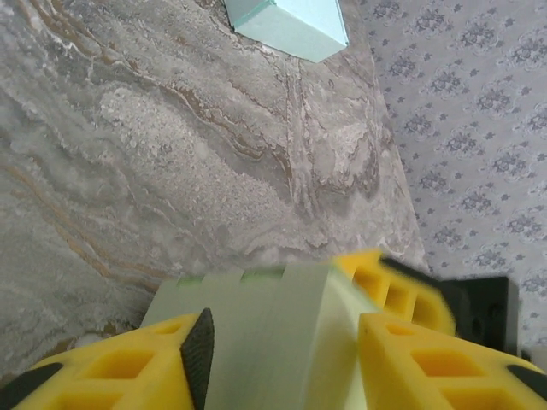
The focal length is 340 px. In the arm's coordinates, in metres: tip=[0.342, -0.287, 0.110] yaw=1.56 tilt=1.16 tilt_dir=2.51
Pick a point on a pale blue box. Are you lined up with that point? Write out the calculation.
Pale blue box: pixel (306, 29)
Where the gripper would land if lowered vertically: (108, 335)
Error right in the picture ≈ 0.104 m
Error up in the picture ≈ 0.257 m
Picture right, in the arm's axes = (cos(yaw), sin(yaw)) = (cos(1.56), sin(1.56)) = (0.011, 1.000)
Picture up, in the arm's axes = (-sin(yaw), cos(yaw)) = (-1.000, 0.011)
Move = error right × picture right + error up × picture up = 0.104 × (0.011, 1.000) + 0.257 × (-1.000, 0.011) = (-0.256, 0.107) m
New position = tip + move = (0.342, -0.287) + (-0.256, 0.107) = (0.086, -0.180) m
Length of the move = √((-0.256)² + 0.107²) = 0.277 m
Lined up (within 0.02 m)? 0.277 ≥ 0.02, so no
